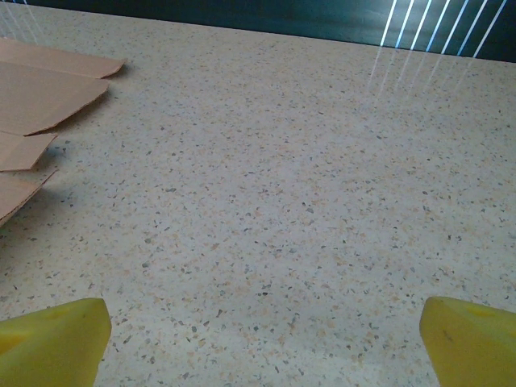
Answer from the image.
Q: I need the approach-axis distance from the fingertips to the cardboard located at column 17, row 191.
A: 12.8cm
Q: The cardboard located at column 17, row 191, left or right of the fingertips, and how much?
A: 17.0cm to the left
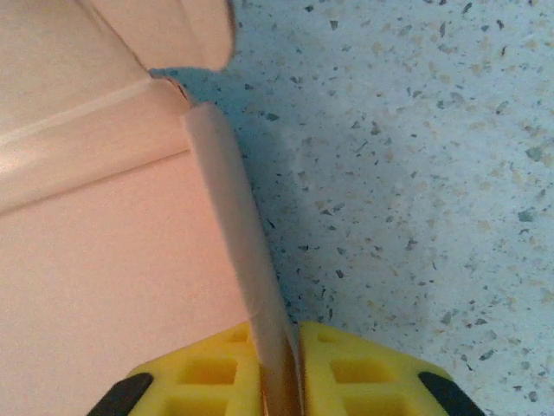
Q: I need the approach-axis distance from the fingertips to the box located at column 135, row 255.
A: 2.7cm
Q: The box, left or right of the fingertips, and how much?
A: 5.0cm to the left
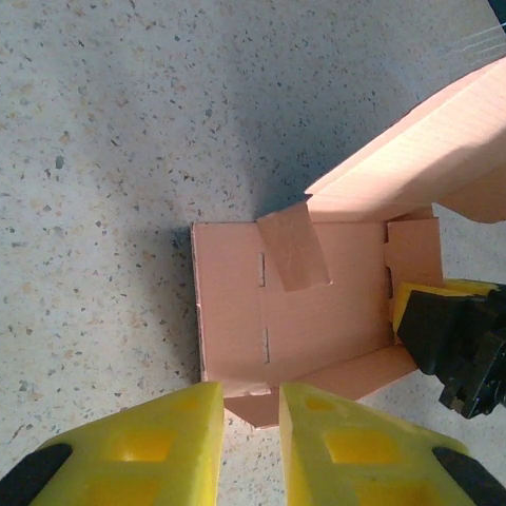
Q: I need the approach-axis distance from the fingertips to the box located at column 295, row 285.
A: 13.1cm
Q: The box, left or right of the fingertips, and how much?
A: 2.4cm to the right
